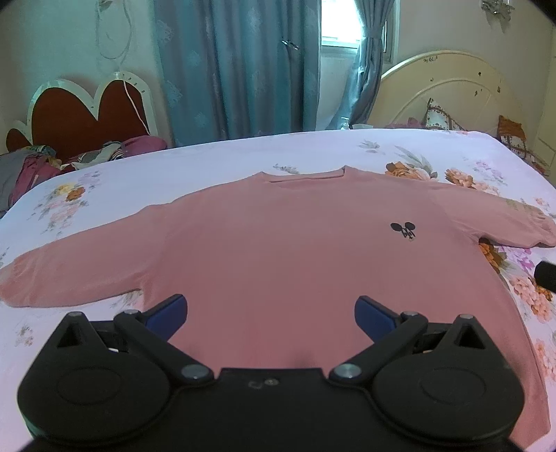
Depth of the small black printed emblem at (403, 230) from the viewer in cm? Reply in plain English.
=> The small black printed emblem at (403, 230) sits about 37.3 cm away.
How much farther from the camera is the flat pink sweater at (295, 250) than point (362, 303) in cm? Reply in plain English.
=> Estimated 21.8 cm.
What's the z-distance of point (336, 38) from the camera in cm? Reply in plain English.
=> 113.2 cm, roughly.
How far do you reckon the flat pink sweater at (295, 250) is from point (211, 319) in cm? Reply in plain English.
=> Around 14.5 cm.
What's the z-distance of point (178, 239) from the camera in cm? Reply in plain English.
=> Looks like 37.3 cm.
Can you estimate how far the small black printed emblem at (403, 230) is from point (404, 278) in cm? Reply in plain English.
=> Around 9.8 cm.
